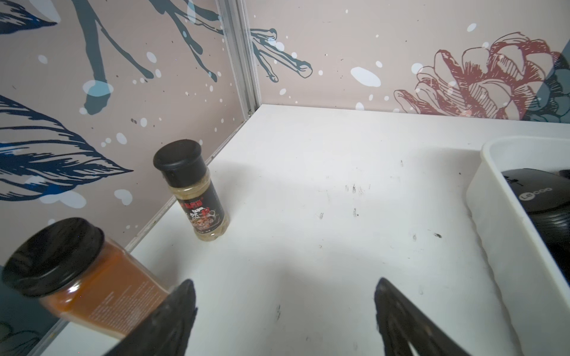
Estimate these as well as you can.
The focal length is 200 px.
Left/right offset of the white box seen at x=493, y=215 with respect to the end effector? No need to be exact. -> 18 cm right
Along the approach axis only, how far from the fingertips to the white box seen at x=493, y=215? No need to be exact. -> 7 cm
